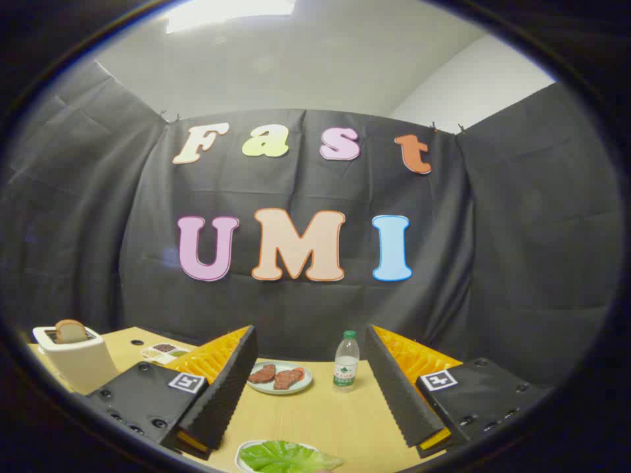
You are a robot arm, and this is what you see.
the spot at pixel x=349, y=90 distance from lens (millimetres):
1618
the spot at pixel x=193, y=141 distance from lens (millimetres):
941
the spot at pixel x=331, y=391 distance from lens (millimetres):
446
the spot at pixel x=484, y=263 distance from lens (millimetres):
782
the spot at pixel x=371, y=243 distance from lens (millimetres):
873
